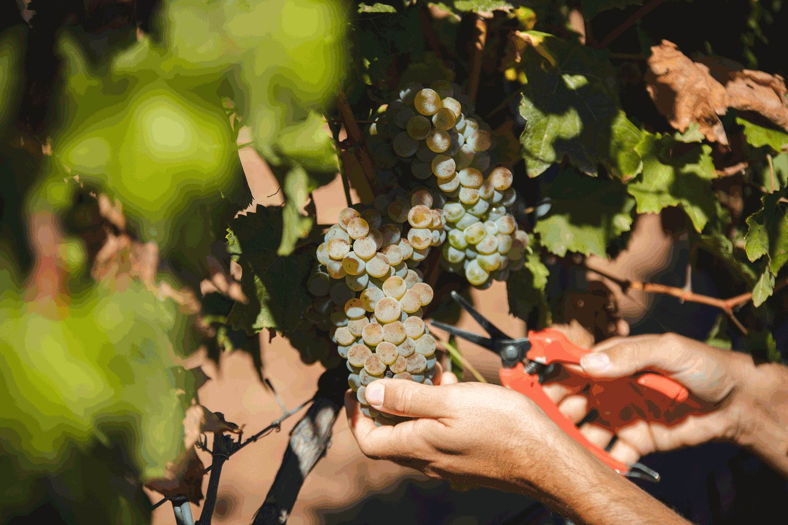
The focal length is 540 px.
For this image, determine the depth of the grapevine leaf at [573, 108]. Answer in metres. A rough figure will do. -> 0.35 m
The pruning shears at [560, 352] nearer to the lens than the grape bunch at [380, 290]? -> No
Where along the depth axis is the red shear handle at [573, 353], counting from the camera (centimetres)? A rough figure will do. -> 40 cm
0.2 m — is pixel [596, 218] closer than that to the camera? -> No
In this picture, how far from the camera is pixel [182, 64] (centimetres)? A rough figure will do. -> 15 cm
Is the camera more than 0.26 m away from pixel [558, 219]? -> Yes
